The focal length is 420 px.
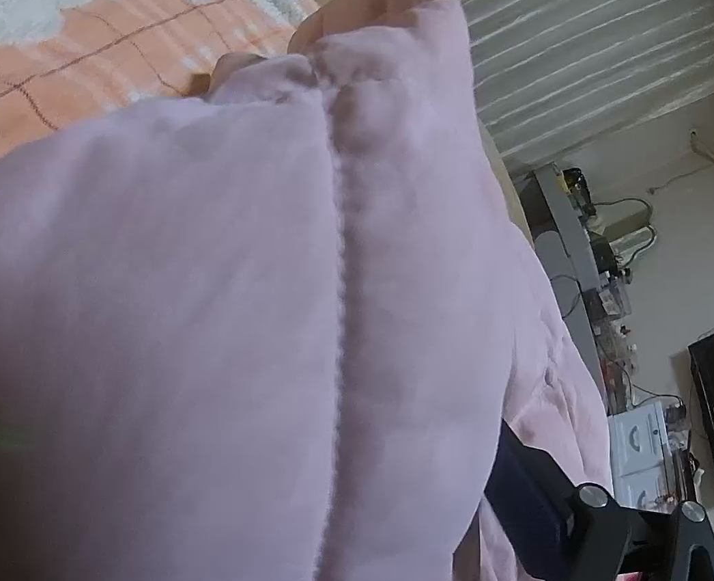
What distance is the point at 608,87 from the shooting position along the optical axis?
208.5 centimetres

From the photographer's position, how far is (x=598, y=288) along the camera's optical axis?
211.0 cm

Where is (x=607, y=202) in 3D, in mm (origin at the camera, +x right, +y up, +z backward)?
(1838, 616, -2611)

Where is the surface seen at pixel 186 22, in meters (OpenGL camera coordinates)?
(-0.092, 0.157, -0.192)

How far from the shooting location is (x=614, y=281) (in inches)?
82.93

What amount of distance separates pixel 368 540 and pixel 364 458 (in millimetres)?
15

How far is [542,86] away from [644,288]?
4.343 feet

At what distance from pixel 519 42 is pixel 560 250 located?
4.011 feet

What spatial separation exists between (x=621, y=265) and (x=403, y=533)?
2642 mm

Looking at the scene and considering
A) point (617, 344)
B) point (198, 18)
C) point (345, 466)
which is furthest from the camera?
point (617, 344)

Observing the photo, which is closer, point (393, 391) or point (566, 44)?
point (393, 391)

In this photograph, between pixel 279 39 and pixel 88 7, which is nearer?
pixel 88 7

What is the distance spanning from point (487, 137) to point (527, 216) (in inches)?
58.08

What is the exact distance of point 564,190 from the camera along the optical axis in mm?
2405

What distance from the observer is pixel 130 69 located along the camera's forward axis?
0.483 feet

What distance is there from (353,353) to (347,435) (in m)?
0.013

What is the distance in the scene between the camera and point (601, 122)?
226.3cm

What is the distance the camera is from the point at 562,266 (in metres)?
2.019

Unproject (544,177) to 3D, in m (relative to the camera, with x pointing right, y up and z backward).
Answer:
(1.280, 0.740, -2.556)

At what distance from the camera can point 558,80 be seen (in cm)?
215.0

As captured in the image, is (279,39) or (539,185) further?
(539,185)

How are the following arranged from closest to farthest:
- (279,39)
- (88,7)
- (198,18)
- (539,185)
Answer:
(88,7)
(198,18)
(279,39)
(539,185)

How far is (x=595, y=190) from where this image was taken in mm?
2657
